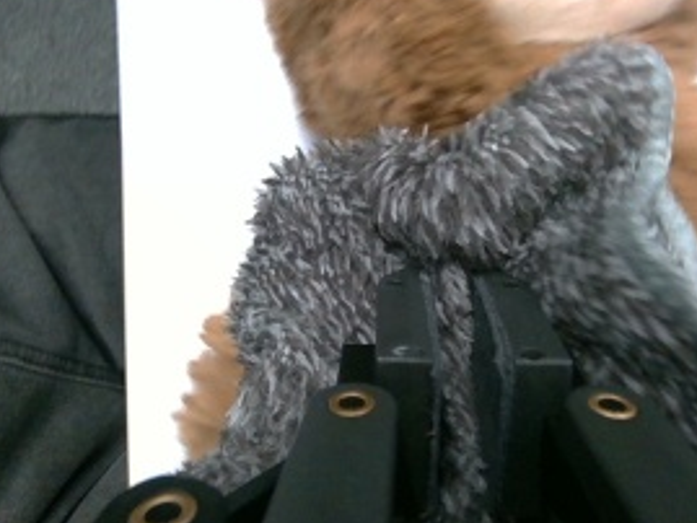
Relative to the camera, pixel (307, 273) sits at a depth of 124 mm.
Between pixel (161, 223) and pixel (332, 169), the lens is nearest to pixel (332, 169).
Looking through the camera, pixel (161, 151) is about 210 mm away.
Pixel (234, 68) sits 229 mm from the camera.
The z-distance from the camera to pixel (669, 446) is 58 mm.
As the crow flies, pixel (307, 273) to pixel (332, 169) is 35 mm.
